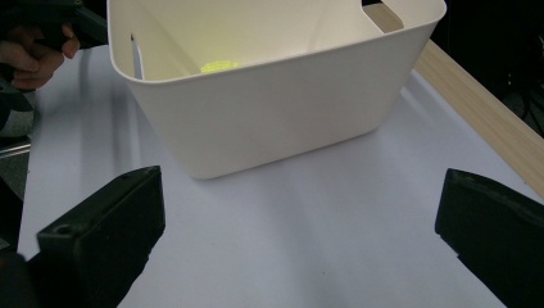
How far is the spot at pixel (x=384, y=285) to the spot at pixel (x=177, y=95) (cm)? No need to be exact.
23

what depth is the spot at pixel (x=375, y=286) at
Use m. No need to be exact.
0.24

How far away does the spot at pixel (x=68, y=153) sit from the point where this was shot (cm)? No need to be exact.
32

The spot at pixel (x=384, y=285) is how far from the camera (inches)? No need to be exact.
10

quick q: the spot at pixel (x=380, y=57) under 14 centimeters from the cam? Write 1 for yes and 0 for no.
0

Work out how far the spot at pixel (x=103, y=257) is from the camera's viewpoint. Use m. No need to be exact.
0.06

